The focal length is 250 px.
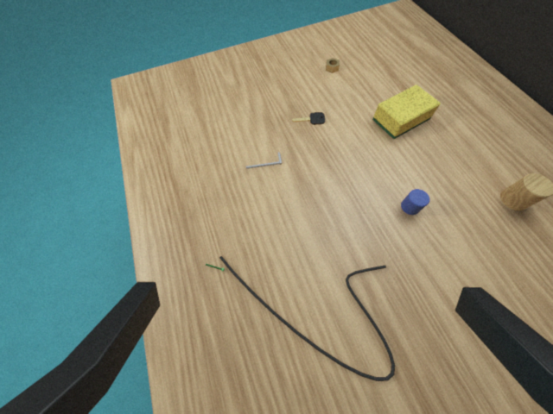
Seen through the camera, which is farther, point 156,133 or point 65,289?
point 65,289

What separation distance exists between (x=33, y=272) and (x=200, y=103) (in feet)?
3.757

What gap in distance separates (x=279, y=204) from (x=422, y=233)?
0.209 meters

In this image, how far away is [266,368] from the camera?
0.291 meters

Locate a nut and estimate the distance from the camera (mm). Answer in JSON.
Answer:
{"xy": [332, 65], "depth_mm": 502}

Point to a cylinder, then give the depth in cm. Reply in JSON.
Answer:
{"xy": [415, 202], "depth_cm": 34.3}

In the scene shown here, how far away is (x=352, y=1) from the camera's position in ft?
6.108

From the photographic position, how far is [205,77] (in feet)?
1.717

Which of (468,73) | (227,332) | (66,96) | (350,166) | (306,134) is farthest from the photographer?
(66,96)

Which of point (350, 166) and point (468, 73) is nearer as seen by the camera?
point (350, 166)

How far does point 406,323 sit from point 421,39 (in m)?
0.586

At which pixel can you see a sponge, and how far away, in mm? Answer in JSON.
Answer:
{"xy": [405, 111], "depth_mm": 408}

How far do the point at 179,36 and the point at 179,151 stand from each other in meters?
1.794

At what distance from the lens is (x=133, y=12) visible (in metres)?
1.927

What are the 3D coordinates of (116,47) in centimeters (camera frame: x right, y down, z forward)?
(-111.3, -111.3, 173.8)

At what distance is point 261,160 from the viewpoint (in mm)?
422

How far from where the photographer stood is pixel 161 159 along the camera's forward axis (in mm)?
432

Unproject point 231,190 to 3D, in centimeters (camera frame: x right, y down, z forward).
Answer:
(-7.2, -2.7, 40.0)

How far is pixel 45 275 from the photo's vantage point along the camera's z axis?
1045 millimetres

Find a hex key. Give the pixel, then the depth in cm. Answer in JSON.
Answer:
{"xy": [267, 164], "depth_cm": 41.4}

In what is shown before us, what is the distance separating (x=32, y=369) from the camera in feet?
2.939

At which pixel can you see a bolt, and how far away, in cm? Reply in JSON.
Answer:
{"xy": [222, 269], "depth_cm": 34.0}
